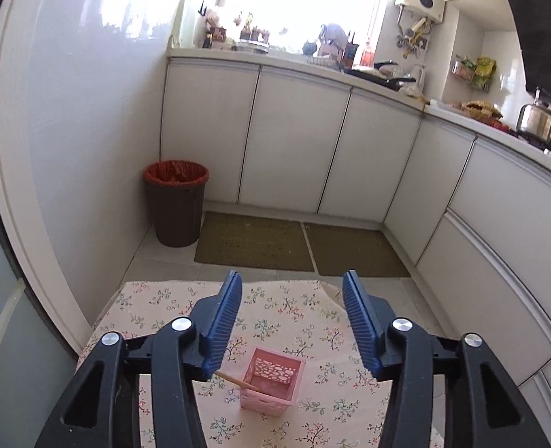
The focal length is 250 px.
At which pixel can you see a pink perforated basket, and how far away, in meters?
[272,380], 0.354 meters

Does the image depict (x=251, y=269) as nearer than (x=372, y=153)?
Yes

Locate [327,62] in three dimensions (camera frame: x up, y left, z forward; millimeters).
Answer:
(948, -290, 1226)

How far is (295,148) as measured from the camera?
3.549 feet

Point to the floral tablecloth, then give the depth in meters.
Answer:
[286, 315], 0.493 meters

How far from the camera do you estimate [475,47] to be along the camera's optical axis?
0.921m

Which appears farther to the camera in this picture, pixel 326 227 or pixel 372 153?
pixel 326 227

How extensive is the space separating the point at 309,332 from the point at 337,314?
0.081 metres

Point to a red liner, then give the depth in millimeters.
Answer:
[178, 171], 1019 millimeters

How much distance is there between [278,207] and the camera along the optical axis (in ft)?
4.112

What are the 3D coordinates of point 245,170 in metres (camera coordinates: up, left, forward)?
(0.245, 0.141, 1.124)

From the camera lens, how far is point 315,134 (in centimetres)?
104.6

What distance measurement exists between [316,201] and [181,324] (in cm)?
120.1

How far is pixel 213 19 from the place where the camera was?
110.2 centimetres

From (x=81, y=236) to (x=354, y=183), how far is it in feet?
3.795

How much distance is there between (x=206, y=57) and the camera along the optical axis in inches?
32.31

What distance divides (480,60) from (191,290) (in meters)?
1.998

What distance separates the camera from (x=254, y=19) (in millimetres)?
1194

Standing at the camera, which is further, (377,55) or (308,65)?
(377,55)

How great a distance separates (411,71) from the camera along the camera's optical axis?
4.196 feet
